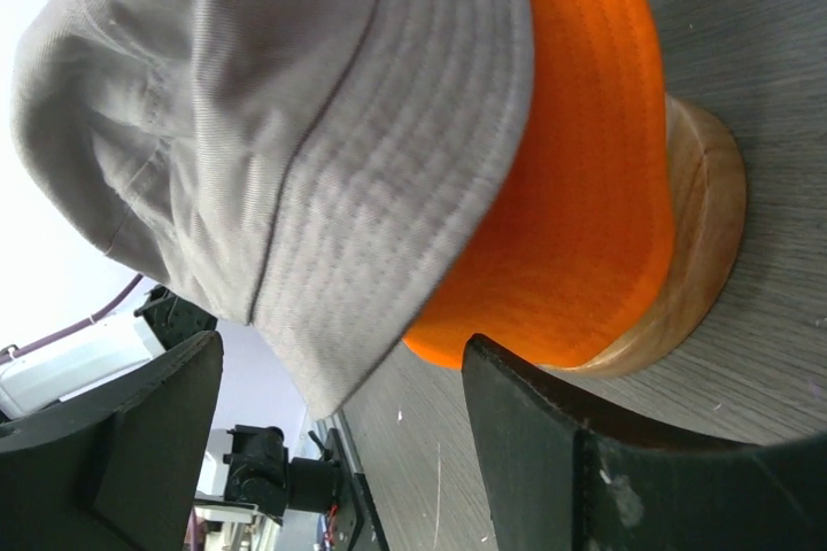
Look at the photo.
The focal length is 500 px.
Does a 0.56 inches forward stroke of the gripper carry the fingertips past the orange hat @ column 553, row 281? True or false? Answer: false
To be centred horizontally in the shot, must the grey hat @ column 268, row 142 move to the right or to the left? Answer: right
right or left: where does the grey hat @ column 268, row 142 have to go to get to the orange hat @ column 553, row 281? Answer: right
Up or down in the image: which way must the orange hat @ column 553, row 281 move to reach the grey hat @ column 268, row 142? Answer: up
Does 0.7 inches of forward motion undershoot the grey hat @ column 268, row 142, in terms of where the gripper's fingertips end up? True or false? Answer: true
